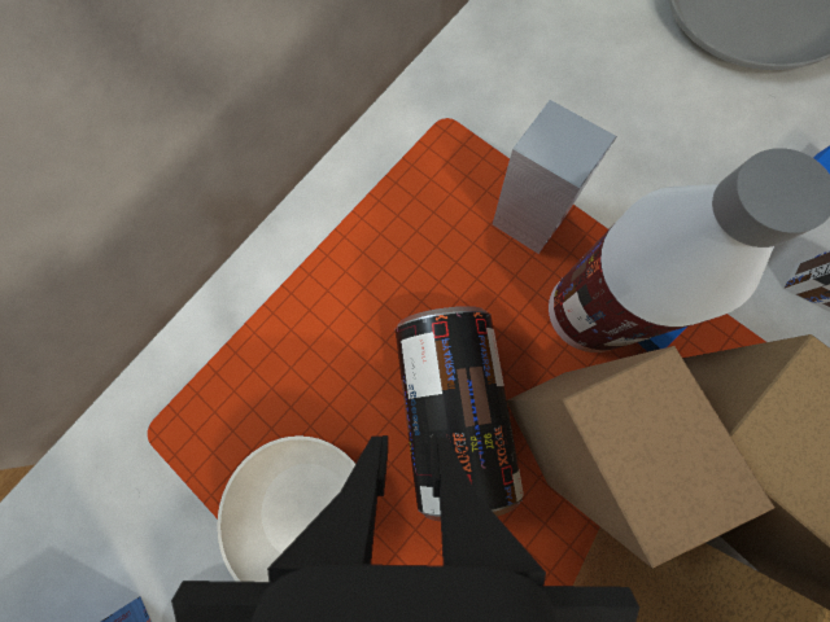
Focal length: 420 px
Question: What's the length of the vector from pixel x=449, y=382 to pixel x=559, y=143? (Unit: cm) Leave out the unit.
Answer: 15

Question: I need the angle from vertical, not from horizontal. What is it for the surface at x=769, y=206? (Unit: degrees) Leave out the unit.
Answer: 90

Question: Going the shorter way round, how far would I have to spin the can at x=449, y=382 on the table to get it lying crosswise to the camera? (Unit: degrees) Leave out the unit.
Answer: 82

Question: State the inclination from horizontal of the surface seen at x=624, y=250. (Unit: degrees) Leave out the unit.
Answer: 62

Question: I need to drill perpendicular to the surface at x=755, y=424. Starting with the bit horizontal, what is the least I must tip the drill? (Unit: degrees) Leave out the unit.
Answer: 90

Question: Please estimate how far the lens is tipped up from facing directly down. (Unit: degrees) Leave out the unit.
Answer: 13

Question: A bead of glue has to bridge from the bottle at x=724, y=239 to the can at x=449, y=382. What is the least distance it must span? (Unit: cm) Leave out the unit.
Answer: 5

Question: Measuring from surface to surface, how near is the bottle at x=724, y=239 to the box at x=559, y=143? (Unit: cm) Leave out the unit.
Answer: 3

